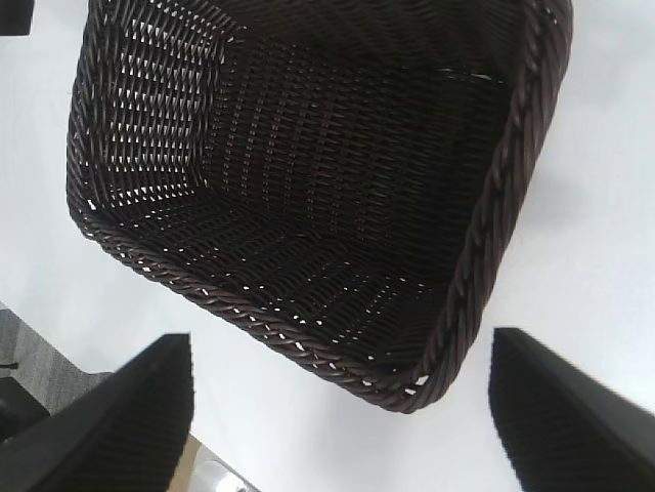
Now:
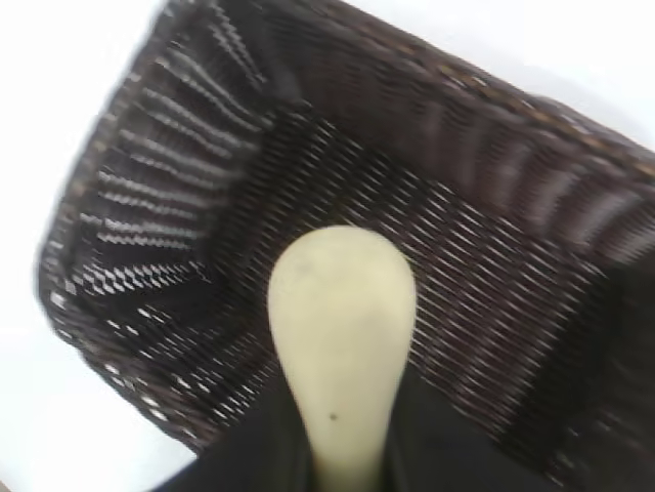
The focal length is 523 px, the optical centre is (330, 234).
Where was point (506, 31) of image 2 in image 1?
out of view
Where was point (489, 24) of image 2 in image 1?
out of view
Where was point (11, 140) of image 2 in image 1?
[62, 102]
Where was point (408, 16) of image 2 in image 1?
out of view
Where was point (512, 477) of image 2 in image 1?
on the gripper
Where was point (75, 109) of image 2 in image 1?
hidden
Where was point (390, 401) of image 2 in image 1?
moved
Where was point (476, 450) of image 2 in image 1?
on the gripper
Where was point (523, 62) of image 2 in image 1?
out of view
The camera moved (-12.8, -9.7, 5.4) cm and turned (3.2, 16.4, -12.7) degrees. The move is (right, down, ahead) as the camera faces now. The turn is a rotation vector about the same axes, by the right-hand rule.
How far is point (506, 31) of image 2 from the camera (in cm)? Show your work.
Match in image 1: out of view, so can't triangulate
Depth ≈ 31.0 cm
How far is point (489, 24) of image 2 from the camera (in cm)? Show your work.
Match in image 1: out of view, so can't triangulate
Depth ≈ 31.3 cm
